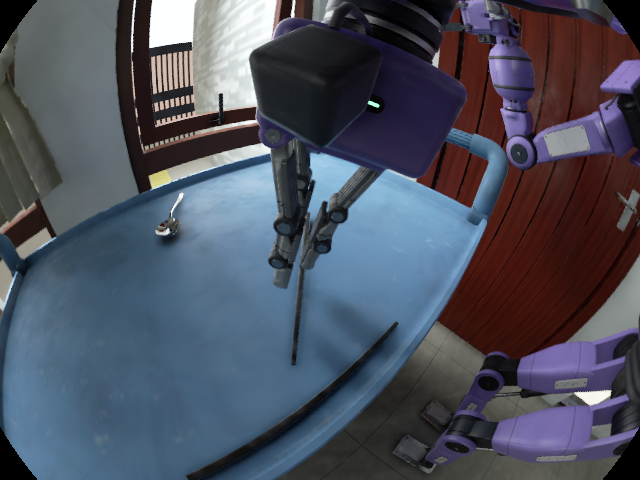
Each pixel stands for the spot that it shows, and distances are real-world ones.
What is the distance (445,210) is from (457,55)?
63.8 cm

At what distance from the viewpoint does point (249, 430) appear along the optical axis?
0.12 metres

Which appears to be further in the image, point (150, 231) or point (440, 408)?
point (440, 408)

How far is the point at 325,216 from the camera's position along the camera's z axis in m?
0.16

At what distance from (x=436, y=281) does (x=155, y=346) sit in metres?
0.34

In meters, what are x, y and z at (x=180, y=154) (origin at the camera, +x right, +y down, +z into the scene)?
(-0.478, -0.293, 0.623)

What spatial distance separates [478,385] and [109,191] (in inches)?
48.82

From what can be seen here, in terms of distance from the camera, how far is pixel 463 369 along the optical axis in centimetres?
83.5

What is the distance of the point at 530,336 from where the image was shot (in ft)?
2.09

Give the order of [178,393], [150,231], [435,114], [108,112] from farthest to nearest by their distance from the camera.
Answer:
[108,112]
[150,231]
[178,393]
[435,114]

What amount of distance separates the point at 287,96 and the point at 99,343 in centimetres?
30.3

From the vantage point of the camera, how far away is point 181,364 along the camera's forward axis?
0.16m

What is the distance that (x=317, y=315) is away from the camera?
0.713 feet

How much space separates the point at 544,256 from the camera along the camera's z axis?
0.54 m

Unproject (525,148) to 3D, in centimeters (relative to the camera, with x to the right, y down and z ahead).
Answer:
(50.9, -22.7, 35.3)

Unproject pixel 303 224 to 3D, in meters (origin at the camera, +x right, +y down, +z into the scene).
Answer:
(-0.011, -0.010, 0.148)

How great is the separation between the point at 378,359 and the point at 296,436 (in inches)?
3.92

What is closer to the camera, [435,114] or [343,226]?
[435,114]

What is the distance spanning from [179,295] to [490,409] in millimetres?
1315

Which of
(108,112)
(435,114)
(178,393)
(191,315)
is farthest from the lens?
(108,112)

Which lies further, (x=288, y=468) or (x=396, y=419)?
(x=396, y=419)

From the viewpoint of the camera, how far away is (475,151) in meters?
0.37

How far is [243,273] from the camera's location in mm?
256
